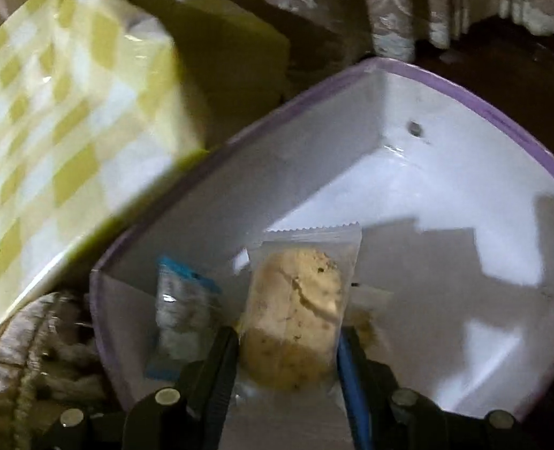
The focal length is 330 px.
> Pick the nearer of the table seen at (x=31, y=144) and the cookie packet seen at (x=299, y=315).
The cookie packet is closer.
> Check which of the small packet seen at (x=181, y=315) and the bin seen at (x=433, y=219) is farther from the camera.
The more distant is the bin.
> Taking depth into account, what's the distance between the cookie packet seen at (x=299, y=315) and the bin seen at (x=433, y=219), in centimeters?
About 21.8 cm.
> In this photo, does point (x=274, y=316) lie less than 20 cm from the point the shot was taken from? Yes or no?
yes
